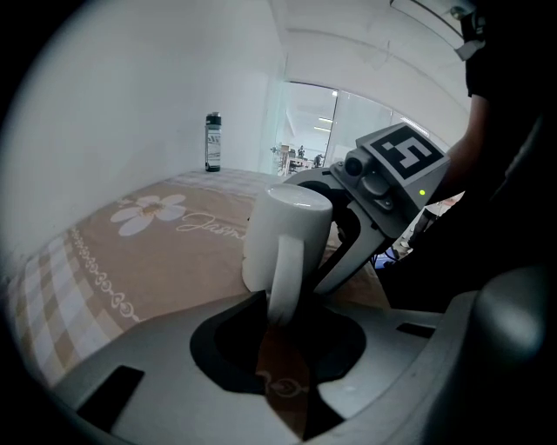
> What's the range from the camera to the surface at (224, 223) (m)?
roughly 0.214 m
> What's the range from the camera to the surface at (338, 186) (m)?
roughly 0.132 m
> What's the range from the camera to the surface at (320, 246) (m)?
roughly 0.093 m
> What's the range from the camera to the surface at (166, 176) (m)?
roughly 0.393 m
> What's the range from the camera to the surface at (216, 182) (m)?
roughly 0.412 m
